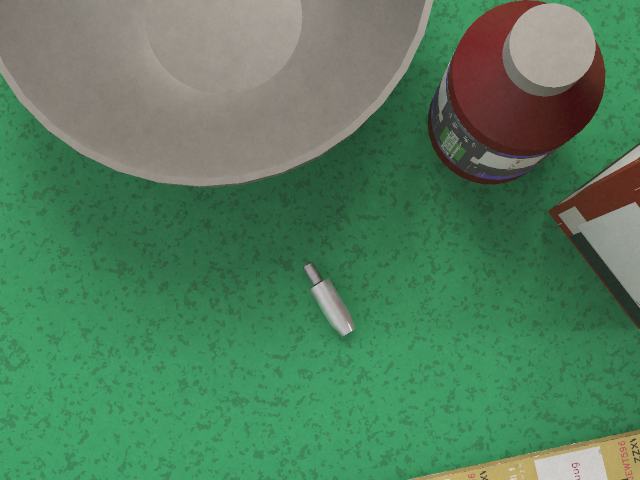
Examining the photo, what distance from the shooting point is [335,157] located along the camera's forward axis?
18.16 inches

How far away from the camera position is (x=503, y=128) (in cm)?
36.7

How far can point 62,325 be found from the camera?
454 millimetres

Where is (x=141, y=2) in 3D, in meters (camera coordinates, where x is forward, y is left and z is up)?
(0.464, 0.086, 0.114)

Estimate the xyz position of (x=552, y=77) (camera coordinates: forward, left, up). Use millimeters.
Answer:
(336, -81, 56)

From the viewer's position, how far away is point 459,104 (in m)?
0.374

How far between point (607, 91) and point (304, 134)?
0.151m

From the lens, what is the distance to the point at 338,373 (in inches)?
17.78

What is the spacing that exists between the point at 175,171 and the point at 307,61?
91mm

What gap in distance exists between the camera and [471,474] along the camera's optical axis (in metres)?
0.435

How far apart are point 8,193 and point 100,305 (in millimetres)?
70

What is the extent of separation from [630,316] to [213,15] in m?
0.243

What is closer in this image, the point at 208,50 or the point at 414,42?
the point at 414,42

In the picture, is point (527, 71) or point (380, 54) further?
point (380, 54)

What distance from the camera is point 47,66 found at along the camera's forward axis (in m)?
0.422

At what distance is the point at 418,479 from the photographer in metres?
0.446

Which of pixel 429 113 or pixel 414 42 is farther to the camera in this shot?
pixel 429 113
